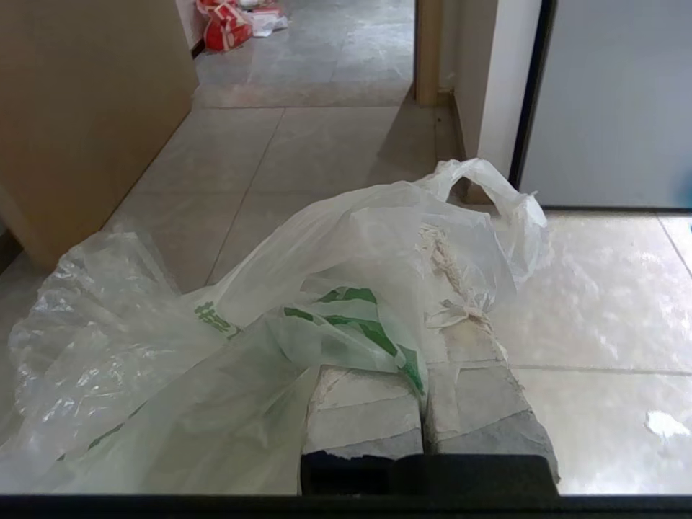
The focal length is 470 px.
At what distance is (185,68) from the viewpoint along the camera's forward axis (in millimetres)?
1923

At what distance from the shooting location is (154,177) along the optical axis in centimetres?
159.3

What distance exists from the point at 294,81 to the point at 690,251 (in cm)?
166.4

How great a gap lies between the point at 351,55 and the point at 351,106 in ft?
1.830

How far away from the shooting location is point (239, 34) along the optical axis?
8.150ft

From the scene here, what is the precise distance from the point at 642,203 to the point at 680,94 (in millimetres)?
306

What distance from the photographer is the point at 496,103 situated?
114.6 cm

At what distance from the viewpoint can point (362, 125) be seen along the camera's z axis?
1.759m

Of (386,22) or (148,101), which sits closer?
(148,101)

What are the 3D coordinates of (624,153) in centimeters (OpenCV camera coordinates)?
(70.4, -26.7, 115.1)

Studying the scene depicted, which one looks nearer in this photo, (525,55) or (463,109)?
(525,55)

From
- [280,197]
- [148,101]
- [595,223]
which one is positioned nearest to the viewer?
[595,223]

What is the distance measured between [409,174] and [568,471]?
38.20 inches

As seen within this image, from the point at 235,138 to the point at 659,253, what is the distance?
4.648 ft

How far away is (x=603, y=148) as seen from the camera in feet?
3.767

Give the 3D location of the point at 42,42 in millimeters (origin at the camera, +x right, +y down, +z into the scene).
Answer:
(-750, -535, 1167)

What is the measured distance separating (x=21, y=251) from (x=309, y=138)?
0.967m

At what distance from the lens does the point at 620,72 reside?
1.022 m

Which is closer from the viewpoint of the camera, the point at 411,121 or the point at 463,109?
the point at 463,109

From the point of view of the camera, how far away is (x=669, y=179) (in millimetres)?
1187

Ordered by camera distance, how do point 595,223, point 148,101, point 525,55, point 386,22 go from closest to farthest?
point 525,55 → point 595,223 → point 148,101 → point 386,22

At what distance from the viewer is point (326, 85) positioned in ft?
6.750

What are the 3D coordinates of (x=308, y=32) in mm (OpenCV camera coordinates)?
(-211, -1274, 2616)
